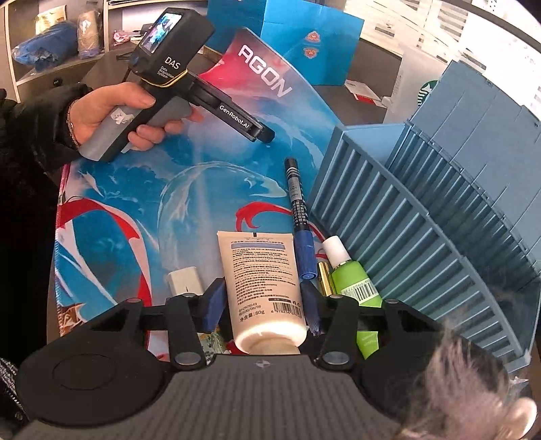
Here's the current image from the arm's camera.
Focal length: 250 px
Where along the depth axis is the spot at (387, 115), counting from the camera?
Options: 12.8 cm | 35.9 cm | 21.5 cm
35.9 cm
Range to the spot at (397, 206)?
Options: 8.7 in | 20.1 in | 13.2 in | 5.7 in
5.7 in
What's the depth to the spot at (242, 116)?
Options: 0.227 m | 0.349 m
0.227 m
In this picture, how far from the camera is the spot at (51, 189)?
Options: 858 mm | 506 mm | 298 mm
298 mm
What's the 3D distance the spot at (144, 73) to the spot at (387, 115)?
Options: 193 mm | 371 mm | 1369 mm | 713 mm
371 mm
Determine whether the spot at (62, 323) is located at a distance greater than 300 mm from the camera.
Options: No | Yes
No
